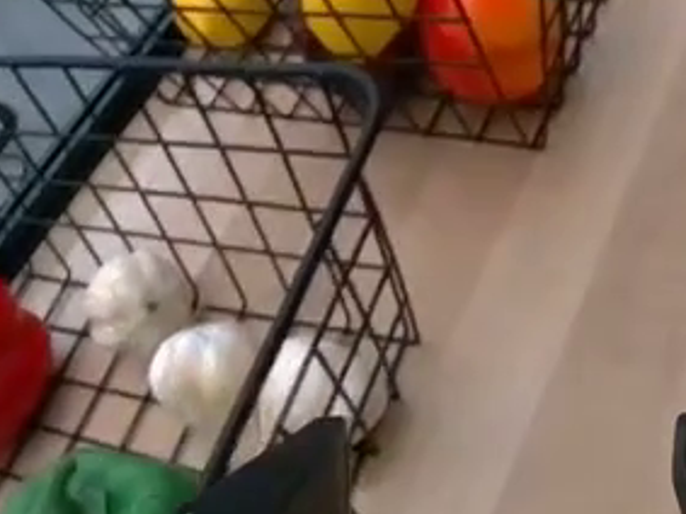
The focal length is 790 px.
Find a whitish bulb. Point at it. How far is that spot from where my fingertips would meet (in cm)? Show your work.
Where the fingertips would meet: at (508, 462), depth: about 11.0 cm
Whitish bulb: at (141, 301), depth: about 34.7 cm
Ahead = object depth - fingertip depth = 34.7 - 11.0 = 23.7 cm
Right of the fingertips: about -14.0 cm
Down from the fingertips: about -2.9 cm
Straight-line distance = sqrt(ahead^2 + right^2 + down^2) = sqrt(23.7^2 + (-14.0)^2 + (-2.9)^2) = 27.7 cm
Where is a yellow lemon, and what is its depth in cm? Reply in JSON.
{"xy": [212, 23], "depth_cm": 43.9}
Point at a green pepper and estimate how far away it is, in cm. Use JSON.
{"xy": [107, 495], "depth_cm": 25.3}
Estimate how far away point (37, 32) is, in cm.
218.2
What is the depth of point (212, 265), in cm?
39.0
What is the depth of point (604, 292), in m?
0.322
